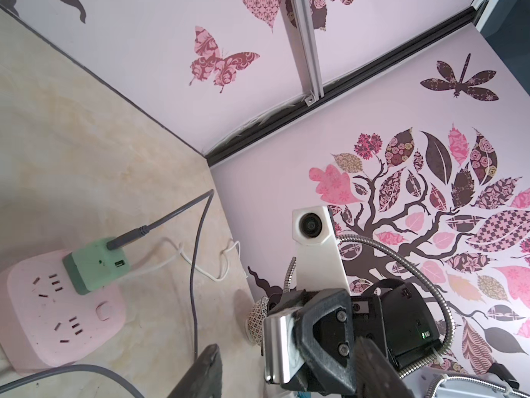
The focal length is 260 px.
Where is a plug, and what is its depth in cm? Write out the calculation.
Position in the image: (96, 264)
Edge pixels: (87, 245), (106, 284)
Size in the image = √((106 - 87)² + (284 - 245)²) = 43 px
Physical size ≈ 4.0 cm
Depth = focal length × physical size / size in the image = 260 × 4.0 / 43 = 24.2 cm
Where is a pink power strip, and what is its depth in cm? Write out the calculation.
Position in the image: (52, 324)
Edge pixels: (32, 257), (79, 358)
Size in the image = √((79 - 32)² + (358 - 257)²) = 111 px
Physical size ≈ 9.4 cm
Depth = focal length × physical size / size in the image = 260 × 9.4 / 111 = 22.0 cm
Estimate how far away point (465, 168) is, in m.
0.736
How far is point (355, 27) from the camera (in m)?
0.689
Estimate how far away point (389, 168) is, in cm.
78.4
